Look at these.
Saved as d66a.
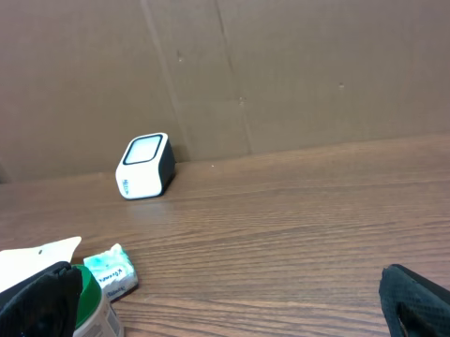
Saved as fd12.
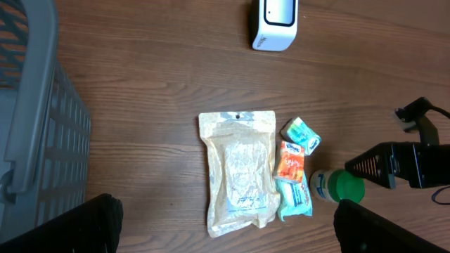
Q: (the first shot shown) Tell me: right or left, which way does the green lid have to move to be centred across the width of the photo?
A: right
